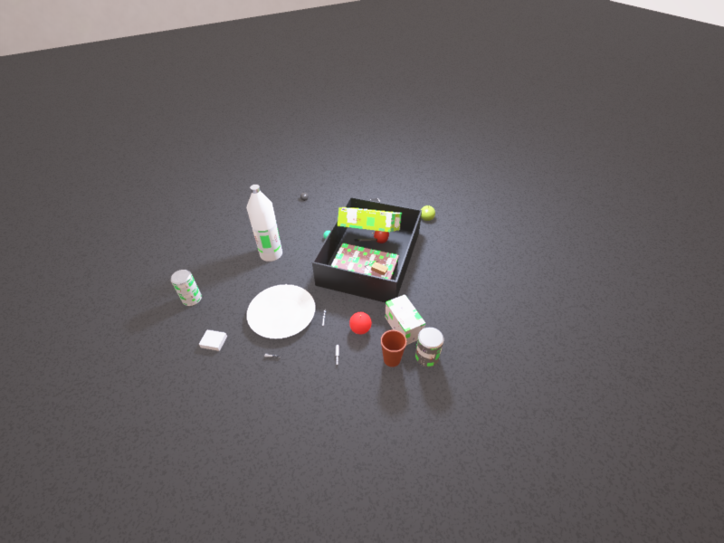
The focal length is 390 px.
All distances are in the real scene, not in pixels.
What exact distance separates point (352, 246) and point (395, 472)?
78.6cm

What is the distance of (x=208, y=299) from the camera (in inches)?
54.48

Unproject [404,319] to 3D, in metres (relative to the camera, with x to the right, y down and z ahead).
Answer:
(0.134, 0.151, 1.210)

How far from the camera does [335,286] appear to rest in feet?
4.554

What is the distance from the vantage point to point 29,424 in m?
1.078

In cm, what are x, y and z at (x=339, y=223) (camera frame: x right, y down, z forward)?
(-8.1, -17.7, 142.1)

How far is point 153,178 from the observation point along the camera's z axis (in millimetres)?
1917

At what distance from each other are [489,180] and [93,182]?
1.925 meters

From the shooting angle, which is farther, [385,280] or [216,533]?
[385,280]

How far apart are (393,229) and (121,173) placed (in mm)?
1466

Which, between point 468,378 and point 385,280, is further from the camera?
point 385,280

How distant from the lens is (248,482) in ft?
3.190

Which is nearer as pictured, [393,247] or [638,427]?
[638,427]

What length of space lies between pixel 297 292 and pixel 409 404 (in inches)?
21.49

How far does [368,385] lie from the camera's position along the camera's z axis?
115.1cm

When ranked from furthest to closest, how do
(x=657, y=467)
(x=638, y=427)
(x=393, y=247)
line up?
(x=393, y=247) → (x=638, y=427) → (x=657, y=467)

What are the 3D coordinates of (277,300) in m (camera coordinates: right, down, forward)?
(-0.298, 0.104, 1.370)

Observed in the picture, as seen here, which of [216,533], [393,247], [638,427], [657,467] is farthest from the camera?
[393,247]

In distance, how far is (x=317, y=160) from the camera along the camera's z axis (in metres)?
2.019

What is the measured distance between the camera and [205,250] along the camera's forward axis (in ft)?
5.115

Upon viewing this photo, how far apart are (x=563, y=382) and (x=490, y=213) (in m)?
0.806

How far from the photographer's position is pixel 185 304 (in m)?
1.354

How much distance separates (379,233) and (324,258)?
9.78 inches
